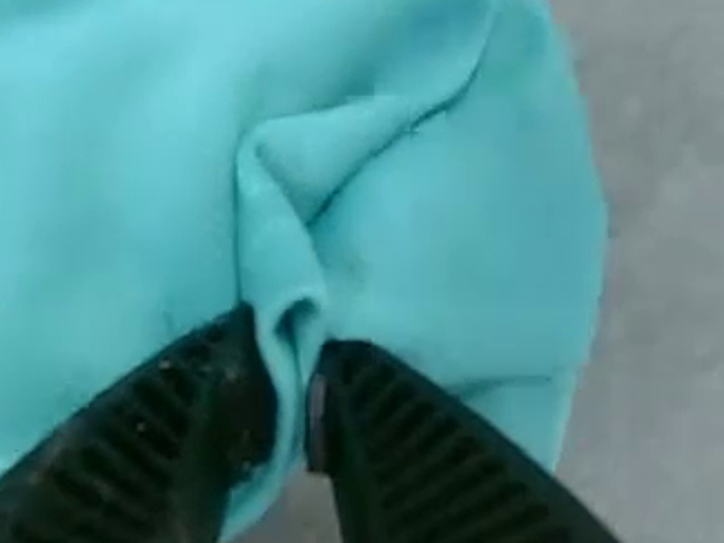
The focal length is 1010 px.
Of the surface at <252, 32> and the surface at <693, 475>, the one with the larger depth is the surface at <693, 475>.
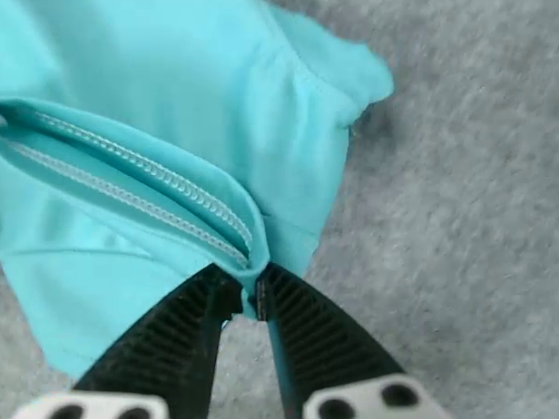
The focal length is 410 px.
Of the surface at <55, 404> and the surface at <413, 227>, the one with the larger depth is the surface at <413, 227>.
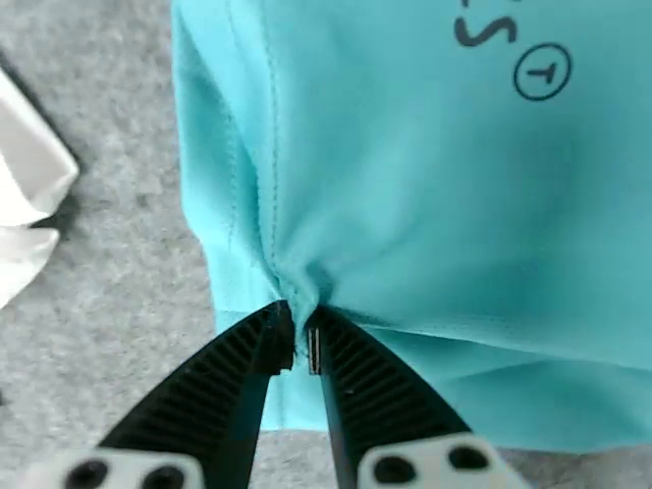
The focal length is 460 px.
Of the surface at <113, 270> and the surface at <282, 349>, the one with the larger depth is the surface at <113, 270>.
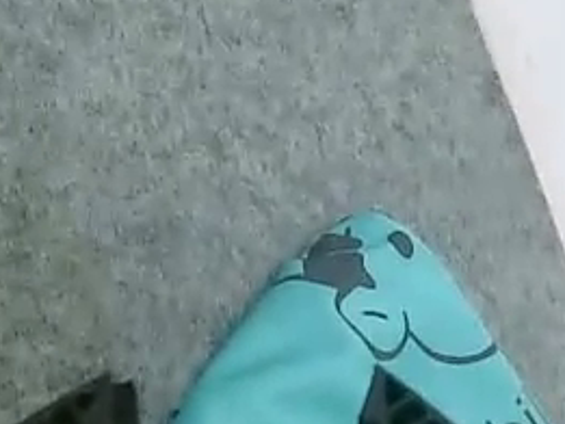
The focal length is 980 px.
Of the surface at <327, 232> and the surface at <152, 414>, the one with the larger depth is the surface at <327, 232>.
